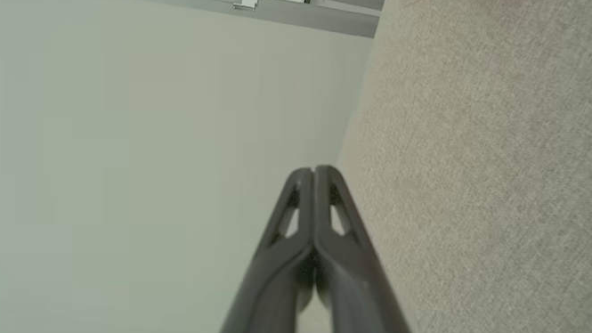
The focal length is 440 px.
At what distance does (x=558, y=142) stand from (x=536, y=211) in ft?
0.101

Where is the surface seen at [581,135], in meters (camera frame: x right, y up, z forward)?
(0.110, 0.012, 0.166)

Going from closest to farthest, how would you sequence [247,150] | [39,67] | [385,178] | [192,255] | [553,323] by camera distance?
[553,323] → [385,178] → [39,67] → [247,150] → [192,255]

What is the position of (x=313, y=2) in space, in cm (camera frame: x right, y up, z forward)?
(3.0, 27.0, 71.0)

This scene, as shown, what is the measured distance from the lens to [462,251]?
229mm

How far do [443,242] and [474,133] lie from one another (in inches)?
2.49

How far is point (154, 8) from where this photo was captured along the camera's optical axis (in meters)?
0.678

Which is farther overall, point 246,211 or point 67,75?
point 246,211

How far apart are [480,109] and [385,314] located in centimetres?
18.6

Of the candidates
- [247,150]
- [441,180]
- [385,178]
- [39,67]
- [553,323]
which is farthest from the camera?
[247,150]

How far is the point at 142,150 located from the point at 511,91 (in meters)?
0.724

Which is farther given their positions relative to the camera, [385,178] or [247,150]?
[247,150]

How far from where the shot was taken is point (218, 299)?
1.069 m

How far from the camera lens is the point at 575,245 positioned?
6.53 inches

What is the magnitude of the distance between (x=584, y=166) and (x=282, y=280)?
14.3 cm

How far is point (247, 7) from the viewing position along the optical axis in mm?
697

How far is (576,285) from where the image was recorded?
0.540ft

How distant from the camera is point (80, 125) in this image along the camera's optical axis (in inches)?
30.44

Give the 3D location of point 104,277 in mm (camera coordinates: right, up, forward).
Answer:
(-423, -245, 989)

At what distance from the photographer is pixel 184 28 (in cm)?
70.1

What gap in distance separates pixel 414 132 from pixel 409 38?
0.256 ft

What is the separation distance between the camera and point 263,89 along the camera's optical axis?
0.780m

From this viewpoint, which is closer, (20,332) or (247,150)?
(247,150)
